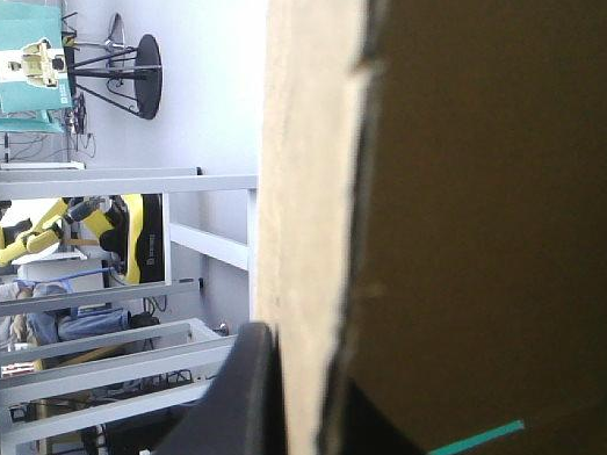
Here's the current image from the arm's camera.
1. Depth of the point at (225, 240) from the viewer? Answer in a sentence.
The point at (225, 240) appears at a camera distance of 2295 millimetres.
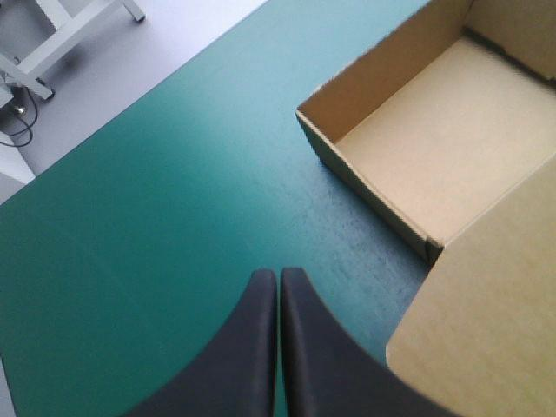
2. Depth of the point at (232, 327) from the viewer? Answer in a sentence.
The point at (232, 327) appears at a camera distance of 86 millimetres.
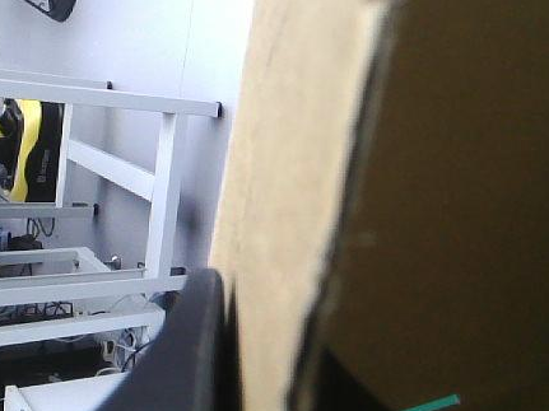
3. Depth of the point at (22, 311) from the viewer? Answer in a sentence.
The point at (22, 311) appears at a camera distance of 2063 millimetres.
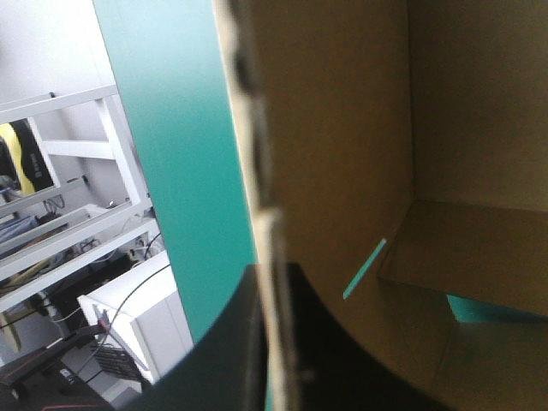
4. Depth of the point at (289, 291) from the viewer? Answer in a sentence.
The point at (289, 291) appears at a camera distance of 99 millimetres.
